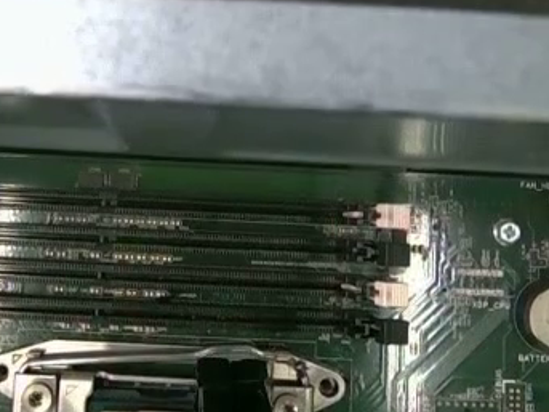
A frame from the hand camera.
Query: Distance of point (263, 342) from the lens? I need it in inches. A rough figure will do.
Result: 7 in
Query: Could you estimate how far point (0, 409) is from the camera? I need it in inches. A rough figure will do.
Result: 7 in
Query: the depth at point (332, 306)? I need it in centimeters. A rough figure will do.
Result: 19 cm
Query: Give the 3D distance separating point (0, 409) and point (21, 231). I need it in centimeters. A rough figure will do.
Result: 5 cm
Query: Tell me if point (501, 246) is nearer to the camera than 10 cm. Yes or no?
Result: no
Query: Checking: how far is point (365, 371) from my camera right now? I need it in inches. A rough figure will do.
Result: 8 in
